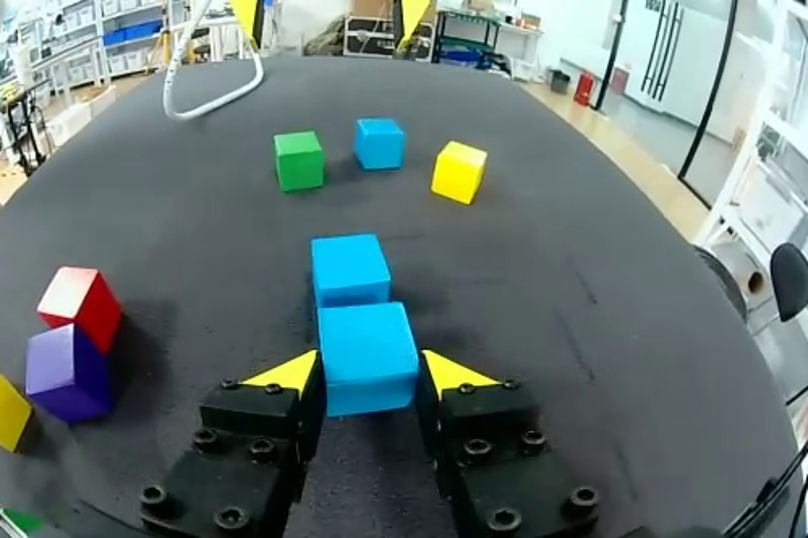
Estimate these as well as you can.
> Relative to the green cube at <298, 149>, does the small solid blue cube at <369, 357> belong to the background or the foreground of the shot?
The foreground
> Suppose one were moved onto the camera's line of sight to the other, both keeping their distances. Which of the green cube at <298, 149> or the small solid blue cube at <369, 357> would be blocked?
The green cube
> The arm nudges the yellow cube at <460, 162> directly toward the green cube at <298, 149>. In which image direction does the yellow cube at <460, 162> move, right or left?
Left
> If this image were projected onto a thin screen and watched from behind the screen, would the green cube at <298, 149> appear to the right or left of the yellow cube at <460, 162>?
Right
